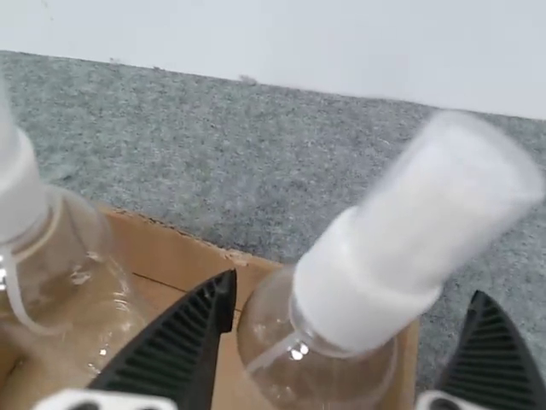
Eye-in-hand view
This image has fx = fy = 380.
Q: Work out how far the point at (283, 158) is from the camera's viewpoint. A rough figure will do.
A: Approx. 14 inches
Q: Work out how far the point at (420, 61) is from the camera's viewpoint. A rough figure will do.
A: Approx. 15 inches
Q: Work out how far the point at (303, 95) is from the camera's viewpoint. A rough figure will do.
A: Approx. 16 inches
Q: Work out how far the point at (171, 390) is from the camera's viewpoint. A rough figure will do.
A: Approx. 3 inches
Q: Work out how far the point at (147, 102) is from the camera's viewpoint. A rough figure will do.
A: Approx. 15 inches
